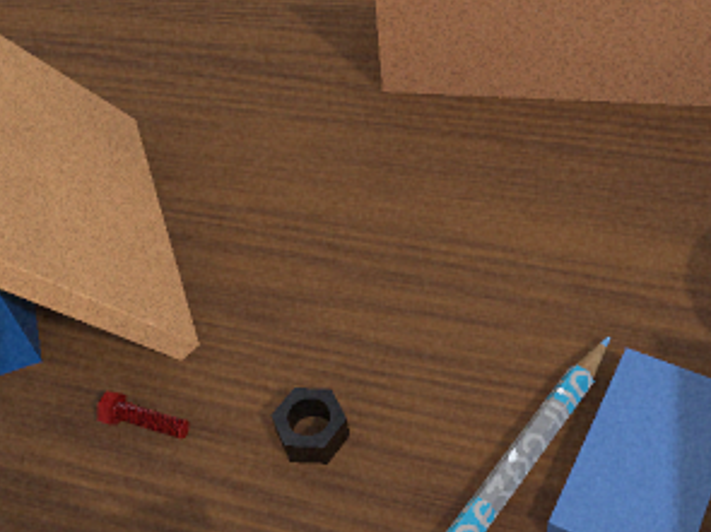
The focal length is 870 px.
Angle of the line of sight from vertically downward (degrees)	41
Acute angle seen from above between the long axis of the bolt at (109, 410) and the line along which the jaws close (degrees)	21
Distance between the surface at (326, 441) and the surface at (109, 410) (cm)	6.8
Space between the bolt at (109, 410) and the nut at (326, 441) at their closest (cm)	2.6
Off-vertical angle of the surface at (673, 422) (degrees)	90
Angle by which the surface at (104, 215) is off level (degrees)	56
